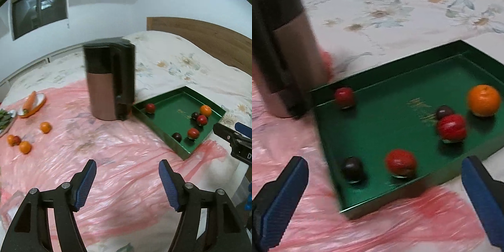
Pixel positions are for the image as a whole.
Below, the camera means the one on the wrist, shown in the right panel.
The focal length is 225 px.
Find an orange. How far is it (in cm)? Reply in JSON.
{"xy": [483, 101], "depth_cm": 26.7}
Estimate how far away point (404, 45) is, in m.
0.457
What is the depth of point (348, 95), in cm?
33.4
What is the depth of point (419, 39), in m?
0.471
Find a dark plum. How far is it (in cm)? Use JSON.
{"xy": [443, 112], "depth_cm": 27.3}
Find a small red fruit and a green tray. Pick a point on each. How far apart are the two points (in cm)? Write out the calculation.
Small red fruit: at (344, 97), depth ~ 33.1 cm
Green tray: at (391, 119), depth ~ 31.3 cm
Gap across the image ~ 7.6 cm
Depth gap = 33.1 - 31.3 = 1.8 cm
Total distance = sqrt(gap across the image**2 + depth gap**2) = sqrt(7.6**2 + 1.8**2) = 7.8 cm
